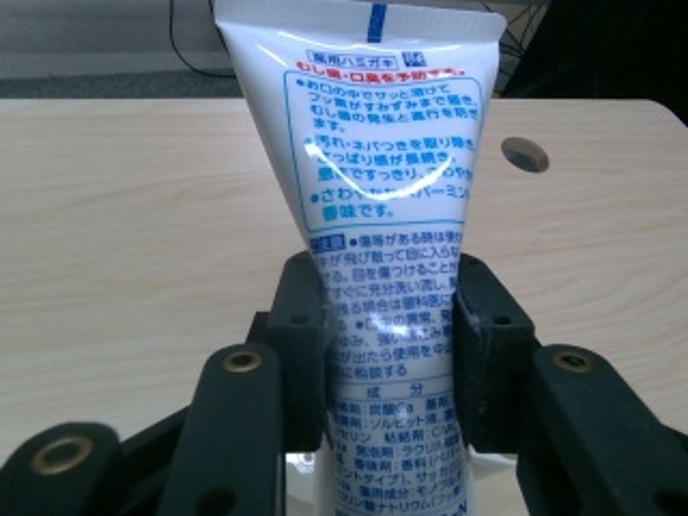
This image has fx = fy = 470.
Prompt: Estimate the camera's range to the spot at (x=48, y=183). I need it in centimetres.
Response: 31.9 centimetres

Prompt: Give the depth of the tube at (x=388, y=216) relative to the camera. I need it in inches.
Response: 3.5 inches

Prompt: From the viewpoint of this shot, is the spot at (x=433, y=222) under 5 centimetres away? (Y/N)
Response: N

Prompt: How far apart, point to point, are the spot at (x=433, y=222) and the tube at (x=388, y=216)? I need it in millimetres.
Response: 9 millimetres

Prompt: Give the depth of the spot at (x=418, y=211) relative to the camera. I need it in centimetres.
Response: 8.8 centimetres

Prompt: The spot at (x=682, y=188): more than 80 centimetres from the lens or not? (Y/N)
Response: N

